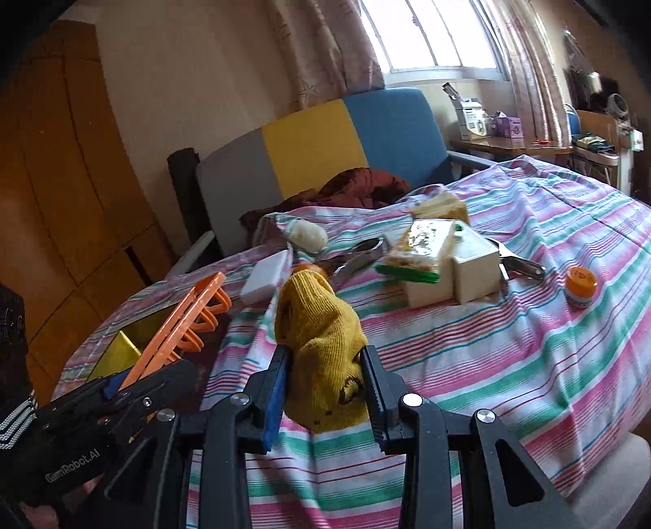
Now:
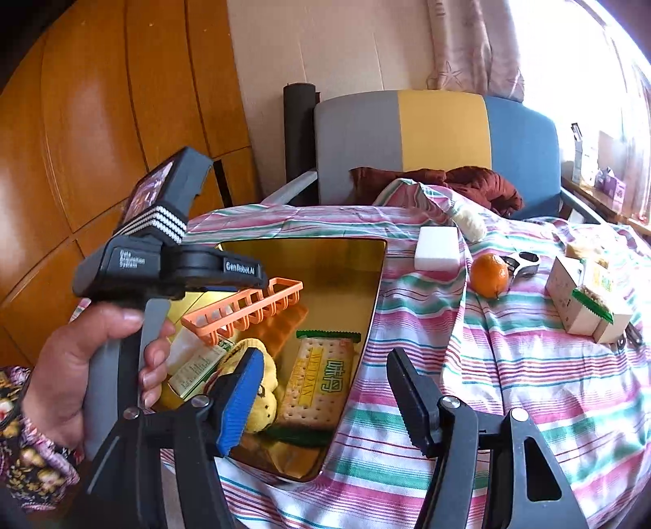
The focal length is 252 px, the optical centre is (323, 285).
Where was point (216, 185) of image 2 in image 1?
[135, 271]
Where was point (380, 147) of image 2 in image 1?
[258, 187]
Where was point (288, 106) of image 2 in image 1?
[174, 176]
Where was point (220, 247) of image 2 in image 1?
[121, 333]
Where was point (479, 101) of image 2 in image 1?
[339, 105]
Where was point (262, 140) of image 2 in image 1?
[164, 214]
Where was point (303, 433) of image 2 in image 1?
hidden
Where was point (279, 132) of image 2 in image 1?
[176, 201]
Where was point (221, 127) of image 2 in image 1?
[124, 214]
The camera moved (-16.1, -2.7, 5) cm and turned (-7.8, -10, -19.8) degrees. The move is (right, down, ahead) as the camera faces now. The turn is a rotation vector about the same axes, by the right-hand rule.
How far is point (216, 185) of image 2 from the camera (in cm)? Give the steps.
In image 1: (135, 271)
Lens distortion: too large to triangulate
Depth ≈ 109.2 cm
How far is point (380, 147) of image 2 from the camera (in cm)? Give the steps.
In image 1: (258, 187)
Lens distortion: too large to triangulate
Depth ≈ 89.3 cm
